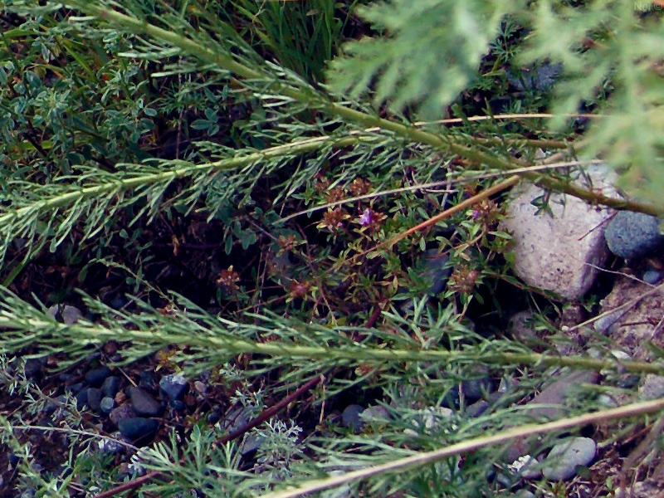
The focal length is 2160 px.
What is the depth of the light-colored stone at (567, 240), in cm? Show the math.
Endpoints: (576, 169), (576, 299)
Physical size ≈ 6.1 cm
Apparent size = 299 − 169 = 130 px
Depth = focal length × physical size / apparent size = 2160 × 6.1 / 130 = 101.4 cm
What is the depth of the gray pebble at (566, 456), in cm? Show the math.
Endpoints: (542, 475), (593, 440)
Physical size ≈ 2.7 cm
Apparent size = √((593 − 542)² + (475 − 440)²) = 62 px
Depth = focal length × physical size / apparent size = 2160 × 2.7 / 62 = 94.1 cm
